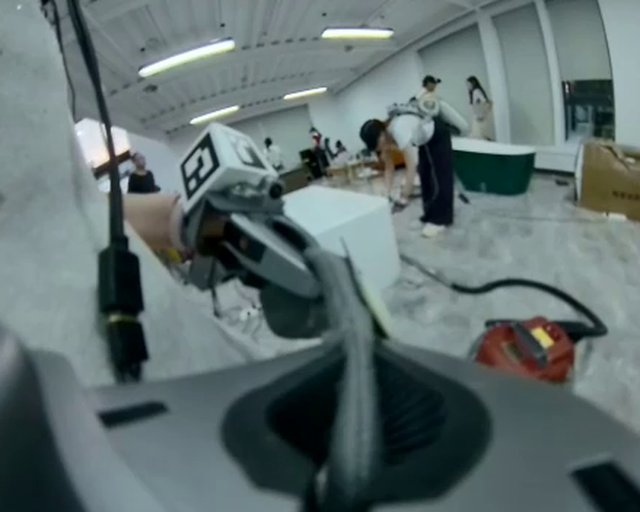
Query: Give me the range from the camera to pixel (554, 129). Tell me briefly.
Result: It's about 1.72m away.
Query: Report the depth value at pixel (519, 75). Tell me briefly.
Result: 1.76m from the camera.
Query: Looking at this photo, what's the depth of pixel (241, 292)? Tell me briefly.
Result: I'd say 1.97m.
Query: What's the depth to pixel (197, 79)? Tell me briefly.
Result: Roughly 3.19m from the viewpoint.
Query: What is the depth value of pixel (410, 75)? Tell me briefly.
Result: Depth: 3.50m.
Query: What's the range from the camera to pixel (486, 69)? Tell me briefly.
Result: The camera is 2.17m from pixel (486, 69).
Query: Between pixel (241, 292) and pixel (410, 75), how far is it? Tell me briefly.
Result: About 5.13m apart.
